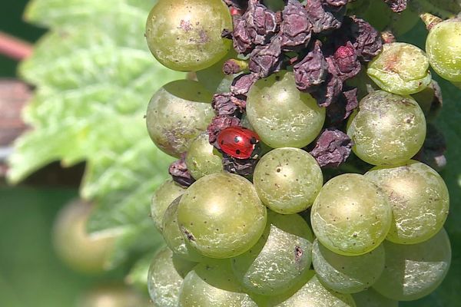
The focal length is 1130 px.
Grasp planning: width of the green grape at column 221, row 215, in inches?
0.5

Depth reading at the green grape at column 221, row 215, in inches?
6.9

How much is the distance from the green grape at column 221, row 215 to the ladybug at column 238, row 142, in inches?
0.5

